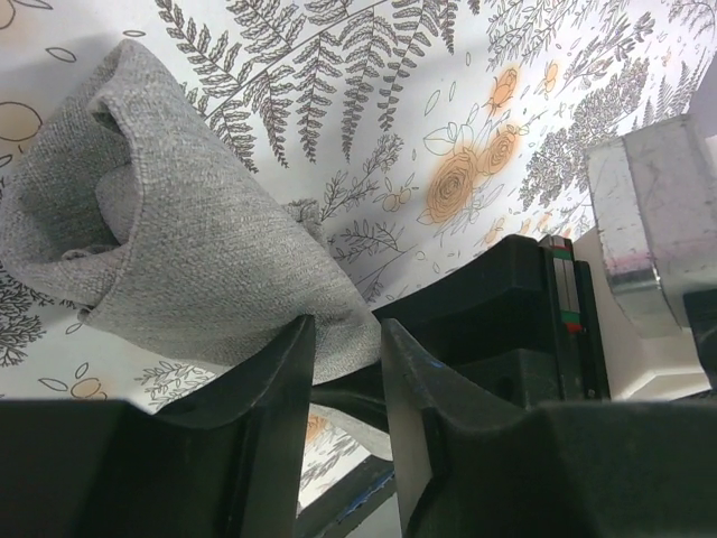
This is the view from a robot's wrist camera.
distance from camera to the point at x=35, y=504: 3 cm
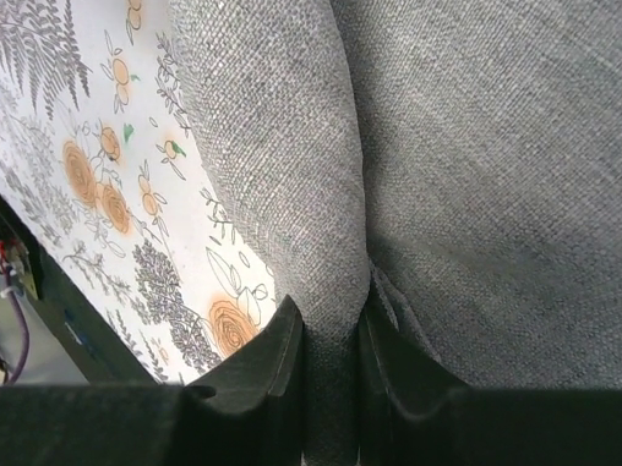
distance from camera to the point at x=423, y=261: 13 cm
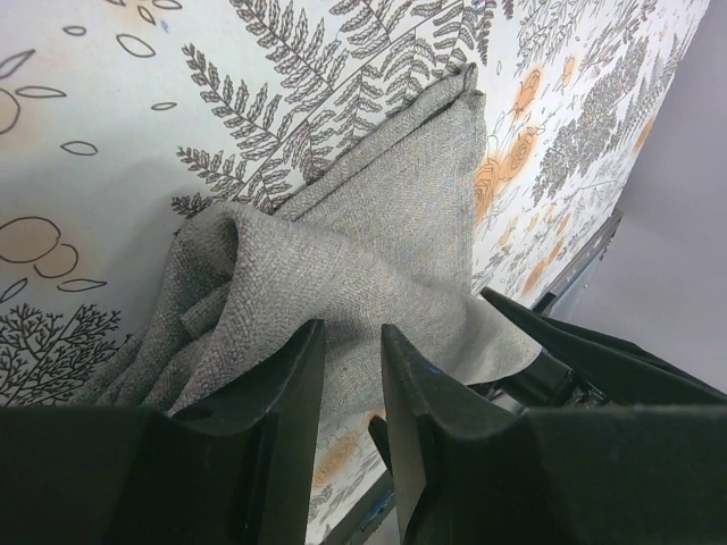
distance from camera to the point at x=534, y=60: 20 cm
